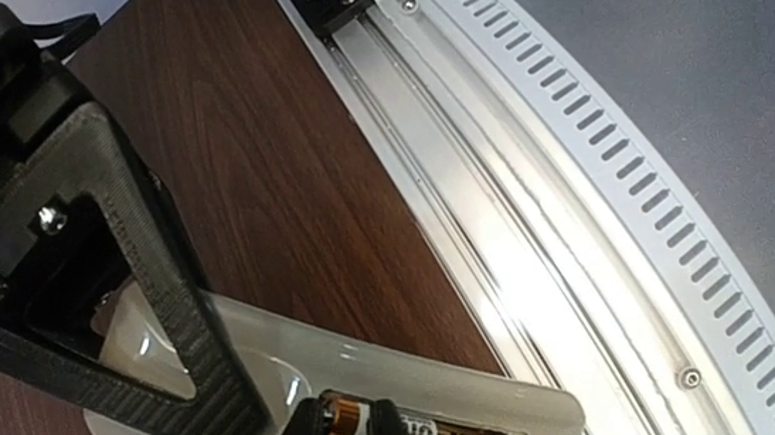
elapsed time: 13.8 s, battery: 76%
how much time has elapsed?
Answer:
13.8 s have elapsed.
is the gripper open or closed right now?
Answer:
can't tell from this view
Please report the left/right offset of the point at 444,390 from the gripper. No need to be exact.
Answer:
Right 2cm.
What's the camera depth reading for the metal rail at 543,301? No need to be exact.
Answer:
~22cm.
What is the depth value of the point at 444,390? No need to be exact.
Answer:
~10cm.
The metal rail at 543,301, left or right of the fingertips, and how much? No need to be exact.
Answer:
Right 10cm.
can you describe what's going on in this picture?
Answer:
a close-up view shows a dark wood-look surface with a shiny metal rail running diagonally beside a light strip full of slots. a black, ridged gripper part is on the left, and a pale, translucent tray-like piece sits along the bottom with something orange and black by it. there's a plain grey surface in the top right corner.
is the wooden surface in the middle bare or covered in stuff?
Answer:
mostly bare
